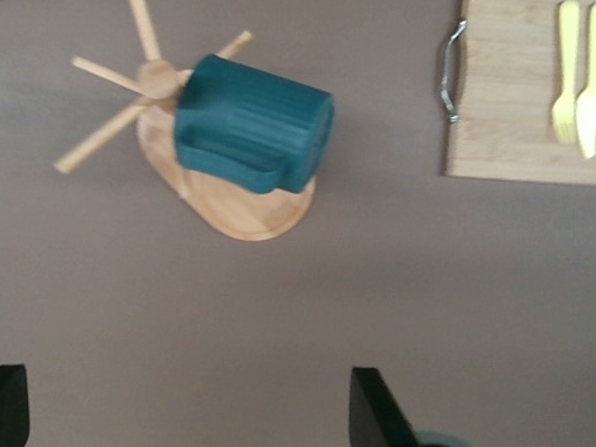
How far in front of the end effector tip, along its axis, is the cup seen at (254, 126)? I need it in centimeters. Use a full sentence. The cup seen at (254, 126) lies ahead of the gripper tips, along the gripper axis, by 21.5 centimetres.
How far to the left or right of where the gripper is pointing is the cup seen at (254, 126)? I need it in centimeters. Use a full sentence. I need to move sideways to line up with the cup seen at (254, 126), and the move is 3.1 centimetres to the right.
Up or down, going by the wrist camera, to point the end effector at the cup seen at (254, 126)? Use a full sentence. To aim directly at the cup seen at (254, 126), the end effector must shift, in its own camera frame, up.
